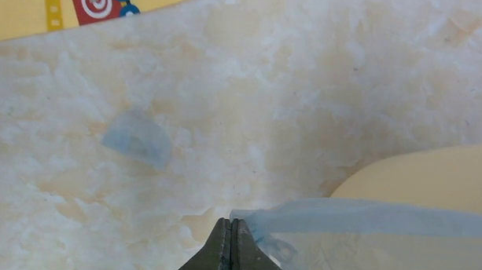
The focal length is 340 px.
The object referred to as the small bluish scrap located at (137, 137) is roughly 54 mm long.
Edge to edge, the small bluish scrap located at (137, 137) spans 38 mm.
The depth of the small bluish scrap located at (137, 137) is 291 mm.
